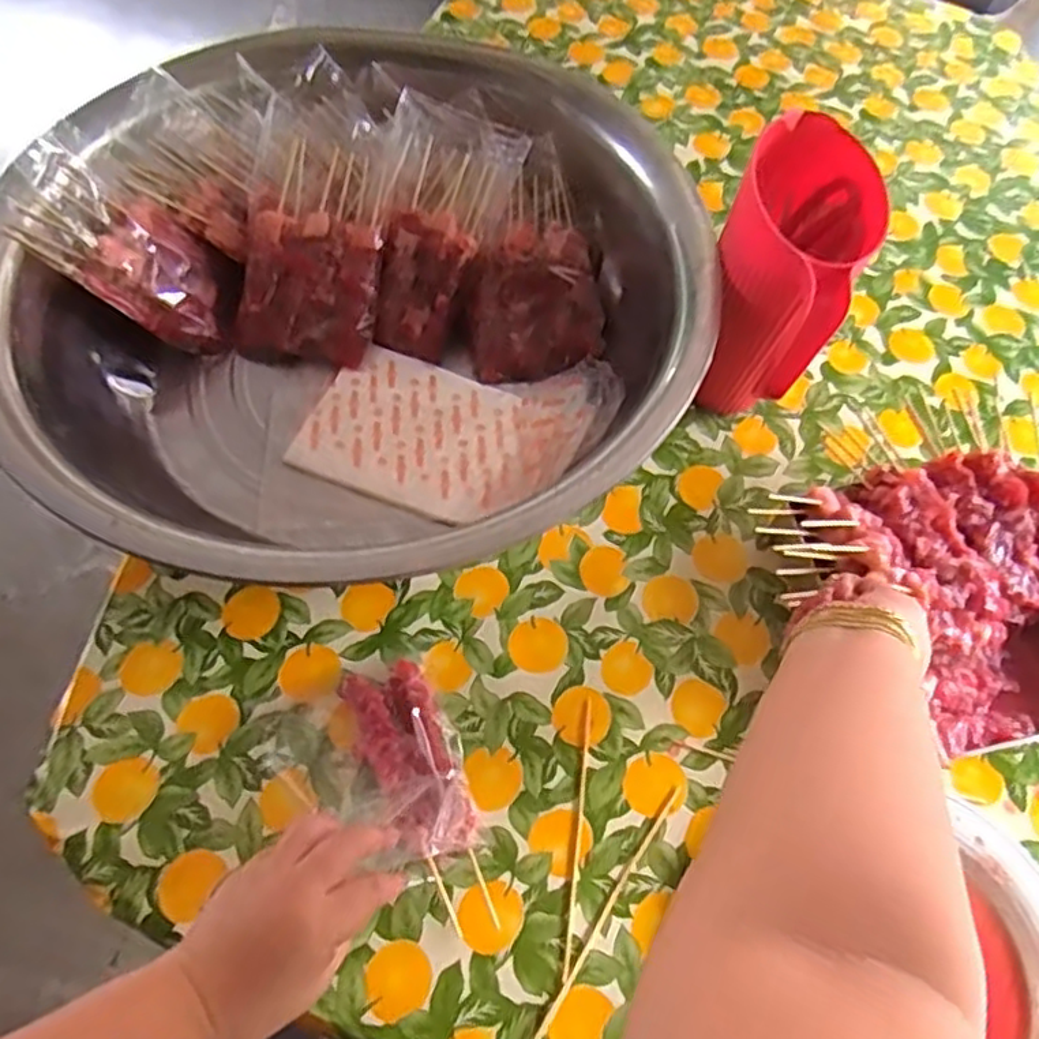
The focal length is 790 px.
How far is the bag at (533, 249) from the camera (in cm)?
79.3
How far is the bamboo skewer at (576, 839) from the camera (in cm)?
59.0
